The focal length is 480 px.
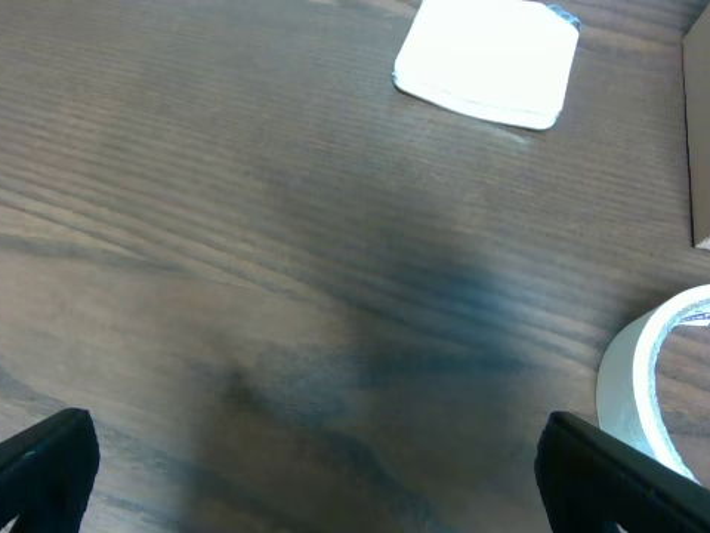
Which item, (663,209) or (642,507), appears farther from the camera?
(663,209)

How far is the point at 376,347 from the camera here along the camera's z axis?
0.609 feet

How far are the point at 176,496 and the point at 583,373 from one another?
153 millimetres

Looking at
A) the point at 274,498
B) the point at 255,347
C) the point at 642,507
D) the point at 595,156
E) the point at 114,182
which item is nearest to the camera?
the point at 642,507

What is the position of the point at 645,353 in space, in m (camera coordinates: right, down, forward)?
(0.094, 0.028, 0.163)

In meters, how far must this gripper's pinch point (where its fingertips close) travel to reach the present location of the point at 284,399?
0.083

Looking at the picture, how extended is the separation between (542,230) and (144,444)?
0.591 feet

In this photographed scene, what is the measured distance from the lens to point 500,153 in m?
0.231

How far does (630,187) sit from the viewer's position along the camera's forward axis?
8.91 inches

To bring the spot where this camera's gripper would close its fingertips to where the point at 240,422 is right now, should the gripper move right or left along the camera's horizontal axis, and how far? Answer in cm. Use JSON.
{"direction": "left", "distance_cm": 3.2}

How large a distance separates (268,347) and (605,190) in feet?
0.540

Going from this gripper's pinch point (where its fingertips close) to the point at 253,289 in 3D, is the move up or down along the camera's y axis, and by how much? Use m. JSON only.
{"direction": "up", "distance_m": 0.025}

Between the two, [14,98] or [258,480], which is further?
[14,98]

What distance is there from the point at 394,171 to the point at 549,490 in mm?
156

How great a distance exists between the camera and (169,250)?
0.649ft

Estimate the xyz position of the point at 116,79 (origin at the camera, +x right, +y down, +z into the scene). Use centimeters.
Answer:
(-12.5, -9.8, 23.9)

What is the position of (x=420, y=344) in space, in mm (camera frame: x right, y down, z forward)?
(25, 30, 187)

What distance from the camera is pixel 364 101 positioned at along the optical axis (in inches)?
9.47

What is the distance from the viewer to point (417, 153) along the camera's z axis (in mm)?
228

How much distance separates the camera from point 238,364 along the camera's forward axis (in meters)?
0.179

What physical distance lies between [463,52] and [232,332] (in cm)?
17.3

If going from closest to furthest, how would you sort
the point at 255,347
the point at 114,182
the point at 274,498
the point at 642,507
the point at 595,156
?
the point at 642,507, the point at 274,498, the point at 255,347, the point at 114,182, the point at 595,156

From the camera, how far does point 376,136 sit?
0.758 ft

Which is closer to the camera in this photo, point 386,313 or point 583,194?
point 386,313

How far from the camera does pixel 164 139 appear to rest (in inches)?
8.80

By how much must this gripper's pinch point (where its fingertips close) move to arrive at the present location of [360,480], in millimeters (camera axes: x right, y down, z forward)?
(11, 39, 70)

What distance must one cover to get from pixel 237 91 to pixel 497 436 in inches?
7.73
